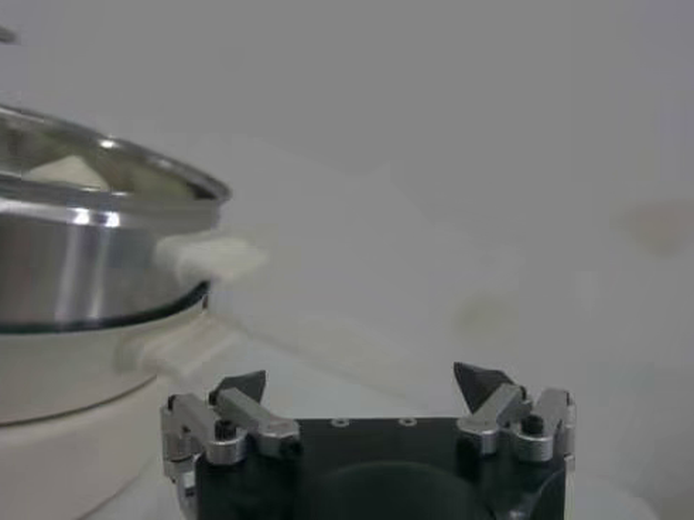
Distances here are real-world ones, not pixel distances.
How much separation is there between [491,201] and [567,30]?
0.209m

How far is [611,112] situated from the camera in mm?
539

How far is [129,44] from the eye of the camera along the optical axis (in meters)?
0.645

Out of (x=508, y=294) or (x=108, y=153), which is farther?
(x=508, y=294)

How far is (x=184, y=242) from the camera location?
27.3 cm

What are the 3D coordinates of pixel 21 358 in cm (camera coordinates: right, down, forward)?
(-16.3, 4.9, 22.8)

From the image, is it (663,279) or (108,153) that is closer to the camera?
(108,153)

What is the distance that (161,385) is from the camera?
342 mm

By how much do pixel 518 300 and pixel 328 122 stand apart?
0.332 metres

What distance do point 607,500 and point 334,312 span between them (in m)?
0.399

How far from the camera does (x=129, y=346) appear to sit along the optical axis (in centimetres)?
26.7

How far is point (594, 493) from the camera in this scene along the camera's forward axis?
0.550 m

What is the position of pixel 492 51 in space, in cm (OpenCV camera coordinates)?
(17.2, -24.6, 55.4)

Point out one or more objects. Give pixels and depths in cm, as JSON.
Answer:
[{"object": "steamer", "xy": [27, 269], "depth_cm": 21.9}]

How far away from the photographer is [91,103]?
0.658 metres

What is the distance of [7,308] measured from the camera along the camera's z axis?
0.218 meters

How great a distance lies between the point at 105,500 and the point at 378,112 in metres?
0.492
